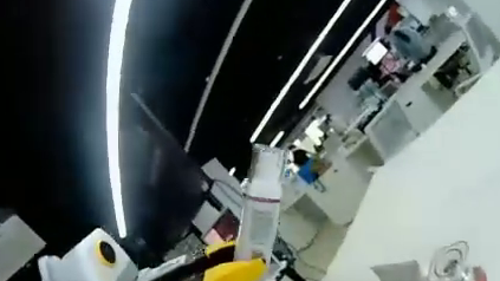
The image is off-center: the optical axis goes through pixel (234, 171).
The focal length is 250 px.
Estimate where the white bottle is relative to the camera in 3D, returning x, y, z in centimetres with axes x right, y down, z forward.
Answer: 1.0, 1.8, 18.7
